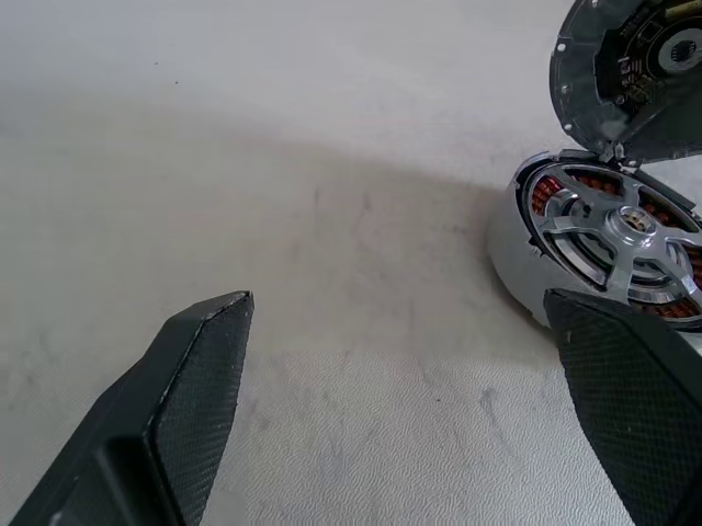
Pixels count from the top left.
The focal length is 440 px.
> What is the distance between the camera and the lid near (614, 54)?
4.8 inches
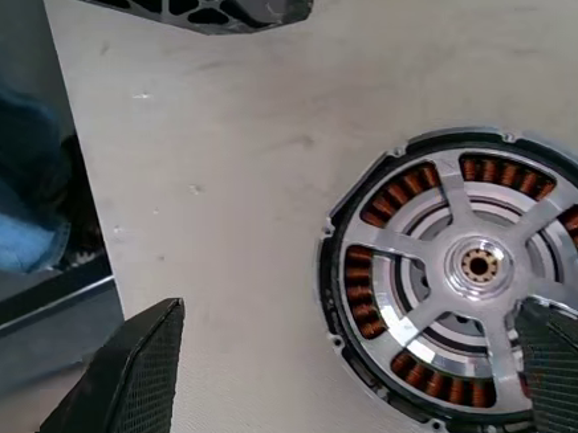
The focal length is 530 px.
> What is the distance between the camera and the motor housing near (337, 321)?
5.9 inches
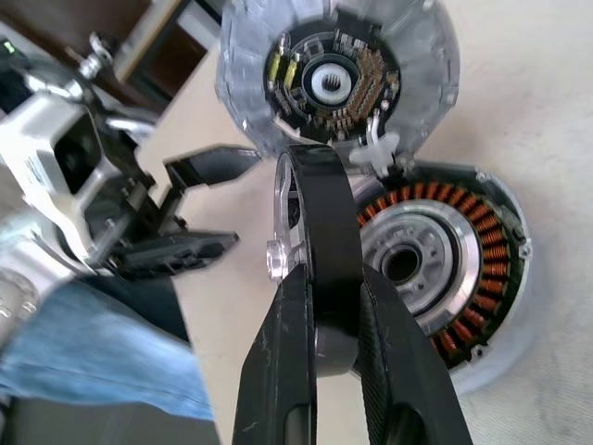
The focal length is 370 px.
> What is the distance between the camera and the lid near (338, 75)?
5.2 inches
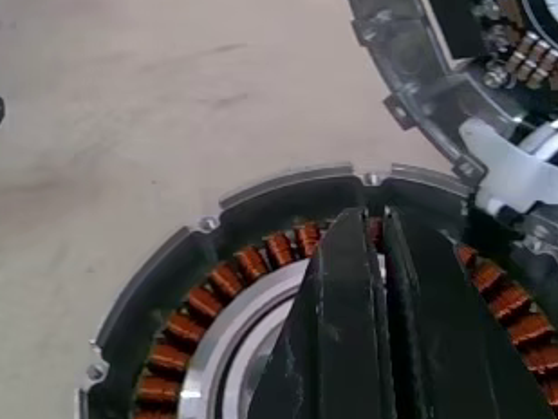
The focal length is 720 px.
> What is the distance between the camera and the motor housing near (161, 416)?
5.2 inches
